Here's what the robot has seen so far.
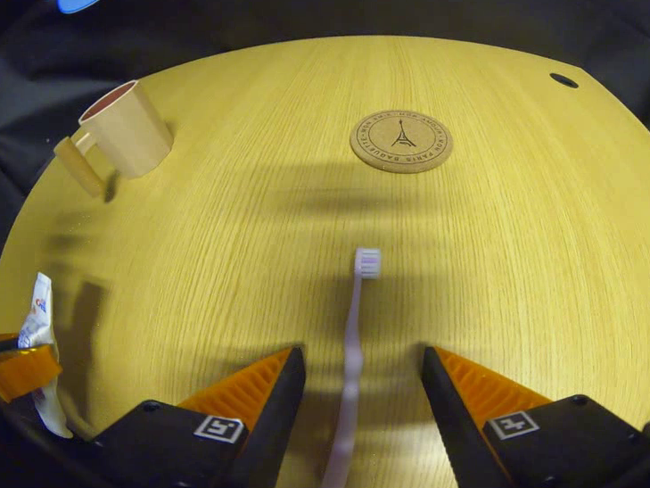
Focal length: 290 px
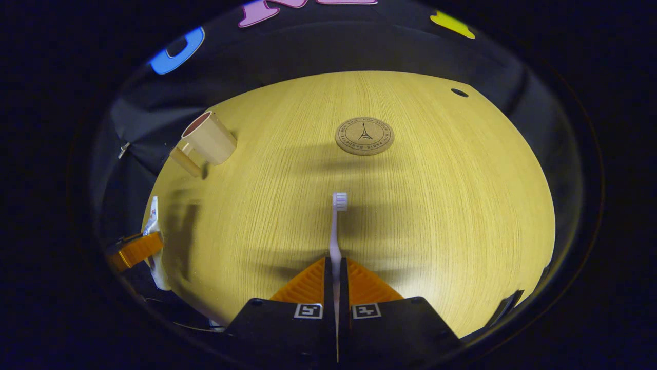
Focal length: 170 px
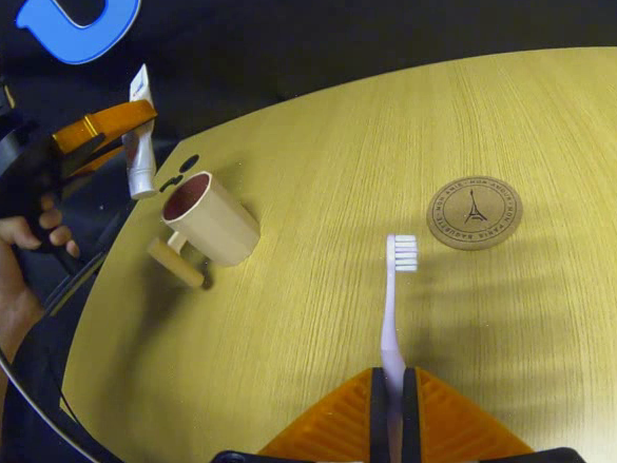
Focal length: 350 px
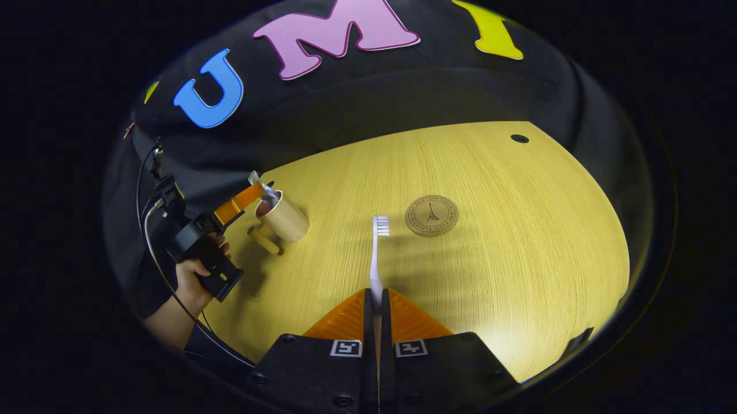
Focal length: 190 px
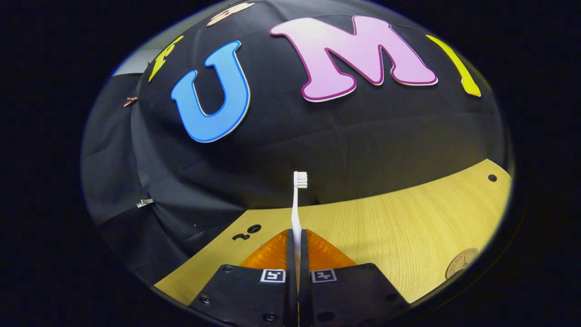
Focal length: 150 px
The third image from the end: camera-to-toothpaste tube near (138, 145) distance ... 279 mm
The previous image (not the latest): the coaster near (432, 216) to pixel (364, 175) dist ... 222 mm
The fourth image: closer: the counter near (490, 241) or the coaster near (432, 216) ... The counter
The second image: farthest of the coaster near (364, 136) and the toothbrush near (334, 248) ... The coaster
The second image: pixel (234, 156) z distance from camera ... 288 mm
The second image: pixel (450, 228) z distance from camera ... 155 mm
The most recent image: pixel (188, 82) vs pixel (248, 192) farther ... Pixel (248, 192)
